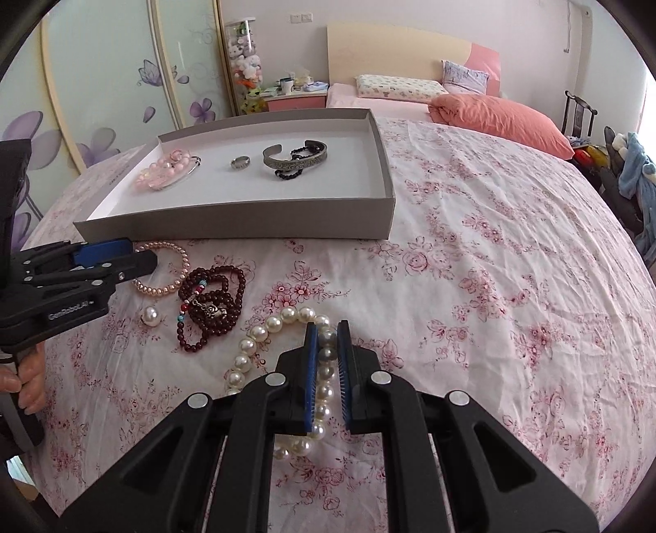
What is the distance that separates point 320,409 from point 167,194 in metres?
0.26

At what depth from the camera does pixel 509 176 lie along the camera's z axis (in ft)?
0.77

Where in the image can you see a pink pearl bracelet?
[165, 289]

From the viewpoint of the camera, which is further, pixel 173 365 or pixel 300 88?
pixel 300 88

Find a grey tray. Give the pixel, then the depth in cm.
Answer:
[246, 224], 16.4 cm

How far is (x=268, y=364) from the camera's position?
120 mm

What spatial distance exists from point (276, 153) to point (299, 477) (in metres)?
0.29

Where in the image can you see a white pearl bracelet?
(254, 340)

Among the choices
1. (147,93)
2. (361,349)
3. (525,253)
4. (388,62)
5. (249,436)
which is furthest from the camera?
(388,62)

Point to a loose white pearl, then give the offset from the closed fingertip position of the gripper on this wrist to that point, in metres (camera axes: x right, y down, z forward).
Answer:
[150,316], offset (-0.114, -0.005, 0.000)

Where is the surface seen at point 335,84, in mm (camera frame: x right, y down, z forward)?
(66, -1428, 1621)

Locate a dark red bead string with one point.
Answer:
[213, 299]

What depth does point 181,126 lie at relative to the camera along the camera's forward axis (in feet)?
4.07

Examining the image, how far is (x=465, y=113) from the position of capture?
2.609 ft

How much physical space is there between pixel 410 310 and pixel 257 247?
0.11 meters

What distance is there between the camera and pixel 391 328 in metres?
0.13

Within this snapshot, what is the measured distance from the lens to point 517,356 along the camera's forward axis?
0.357ft

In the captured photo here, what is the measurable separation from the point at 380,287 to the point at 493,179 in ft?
0.67

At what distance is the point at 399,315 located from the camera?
0.443 ft

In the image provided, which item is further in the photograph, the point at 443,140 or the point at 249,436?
the point at 443,140

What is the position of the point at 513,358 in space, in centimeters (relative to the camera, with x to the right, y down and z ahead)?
(10.6, 5.3, 10.8)

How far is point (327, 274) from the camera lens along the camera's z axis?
0.16 meters
